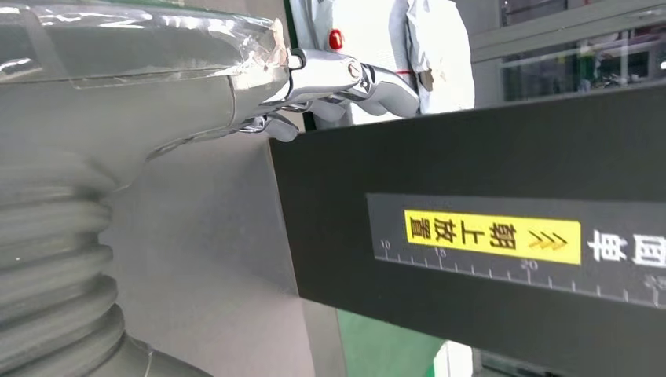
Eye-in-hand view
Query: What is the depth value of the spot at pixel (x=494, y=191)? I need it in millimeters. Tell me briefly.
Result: It's about 180 millimeters away.
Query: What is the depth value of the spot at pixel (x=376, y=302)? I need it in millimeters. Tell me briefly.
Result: It's about 252 millimeters away.
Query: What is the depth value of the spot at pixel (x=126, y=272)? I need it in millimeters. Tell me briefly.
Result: It's about 194 millimeters away.
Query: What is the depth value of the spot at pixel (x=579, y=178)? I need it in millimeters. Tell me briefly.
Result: It's about 154 millimeters away.
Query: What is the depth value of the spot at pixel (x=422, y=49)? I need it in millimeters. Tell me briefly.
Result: It's about 380 millimeters away.
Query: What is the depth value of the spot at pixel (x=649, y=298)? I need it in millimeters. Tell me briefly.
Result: It's about 149 millimeters away.
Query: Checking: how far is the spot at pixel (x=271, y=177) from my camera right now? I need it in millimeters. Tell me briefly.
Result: Roughly 288 millimeters.
